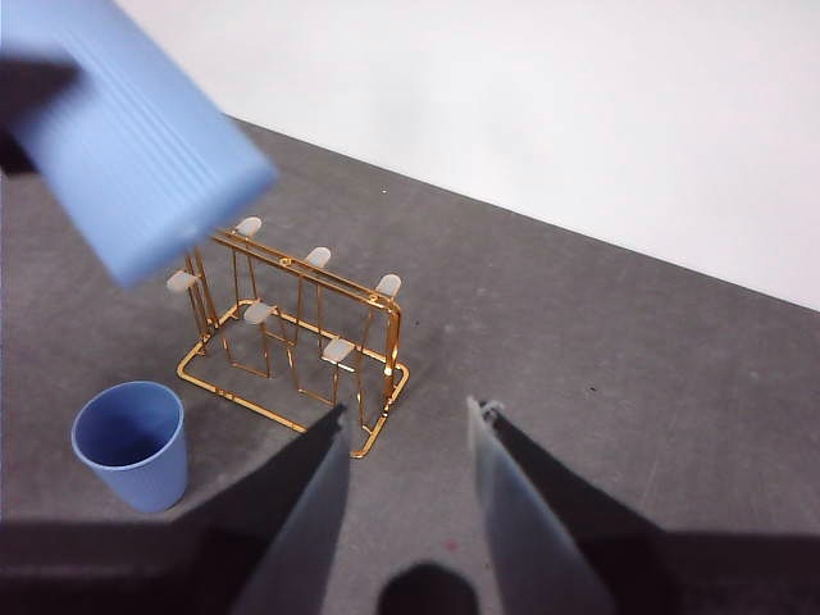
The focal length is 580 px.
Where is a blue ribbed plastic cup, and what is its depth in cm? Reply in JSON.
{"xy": [130, 429], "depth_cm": 52.2}
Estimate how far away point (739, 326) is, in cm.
78.9
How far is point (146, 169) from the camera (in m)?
0.213
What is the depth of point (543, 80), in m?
0.759
